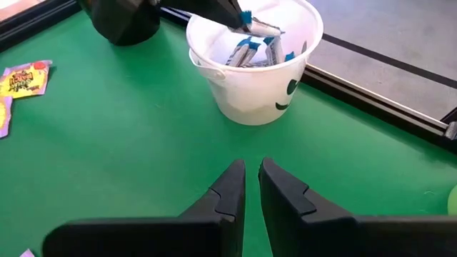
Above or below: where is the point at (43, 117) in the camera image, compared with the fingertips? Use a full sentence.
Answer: In the camera image, the point at (43, 117) is above the fingertips.
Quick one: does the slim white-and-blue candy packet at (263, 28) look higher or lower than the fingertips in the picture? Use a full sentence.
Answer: In the picture, the slim white-and-blue candy packet at (263, 28) appears higher than the fingertips.
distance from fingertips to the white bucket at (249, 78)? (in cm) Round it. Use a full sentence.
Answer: From the end effector fingertips to the white bucket at (249, 78) it is 13 cm.
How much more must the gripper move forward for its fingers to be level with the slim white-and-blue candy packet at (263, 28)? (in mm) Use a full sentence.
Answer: In the pointing direction, the distance still to close between the jaws and the slim white-and-blue candy packet at (263, 28) is 166 mm.
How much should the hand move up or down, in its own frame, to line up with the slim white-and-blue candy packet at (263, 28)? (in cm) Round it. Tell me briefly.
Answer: Move 7 cm up.
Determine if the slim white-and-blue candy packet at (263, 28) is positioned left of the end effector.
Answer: no
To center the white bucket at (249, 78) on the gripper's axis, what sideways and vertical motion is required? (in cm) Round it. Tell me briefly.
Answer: You'd move 1 cm right and 2 cm up.
